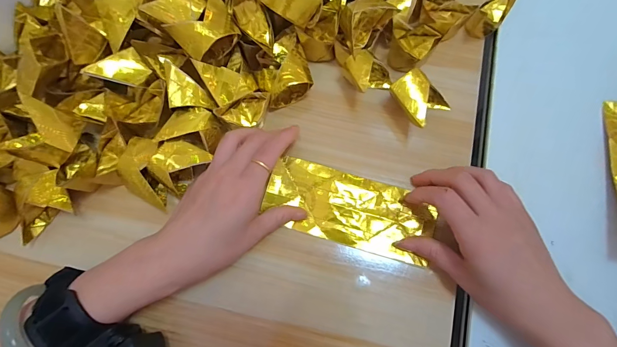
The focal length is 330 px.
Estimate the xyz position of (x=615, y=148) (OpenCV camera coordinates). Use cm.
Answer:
(27.8, -2.2, 29.9)

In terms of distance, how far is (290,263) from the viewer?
27.9 cm

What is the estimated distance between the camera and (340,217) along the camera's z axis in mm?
294

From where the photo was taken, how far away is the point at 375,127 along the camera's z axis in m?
0.325

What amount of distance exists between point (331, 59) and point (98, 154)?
23.5 centimetres

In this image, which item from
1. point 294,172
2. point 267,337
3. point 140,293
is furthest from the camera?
point 294,172

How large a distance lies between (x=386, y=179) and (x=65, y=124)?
28.2 centimetres

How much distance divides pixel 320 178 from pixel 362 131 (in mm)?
68

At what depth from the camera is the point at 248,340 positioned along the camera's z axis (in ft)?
0.876

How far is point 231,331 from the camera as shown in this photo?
0.268 meters

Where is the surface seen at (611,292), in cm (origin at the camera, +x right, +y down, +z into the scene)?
(25.2, 9.9, 27.5)

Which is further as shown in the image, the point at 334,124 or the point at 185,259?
the point at 334,124

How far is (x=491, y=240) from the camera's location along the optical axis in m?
0.233

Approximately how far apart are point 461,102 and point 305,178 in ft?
0.574

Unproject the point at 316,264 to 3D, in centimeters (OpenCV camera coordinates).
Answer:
(0.6, 7.8, 28.0)

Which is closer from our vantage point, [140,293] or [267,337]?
[140,293]

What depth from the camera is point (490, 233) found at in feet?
0.777

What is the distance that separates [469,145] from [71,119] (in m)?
0.358

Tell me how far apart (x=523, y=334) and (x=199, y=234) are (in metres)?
0.247

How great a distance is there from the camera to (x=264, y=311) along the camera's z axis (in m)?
0.270

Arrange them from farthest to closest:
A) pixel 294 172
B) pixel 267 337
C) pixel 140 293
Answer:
pixel 294 172
pixel 267 337
pixel 140 293

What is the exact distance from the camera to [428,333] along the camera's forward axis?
0.270 m

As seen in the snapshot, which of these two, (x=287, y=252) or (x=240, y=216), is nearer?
(x=240, y=216)
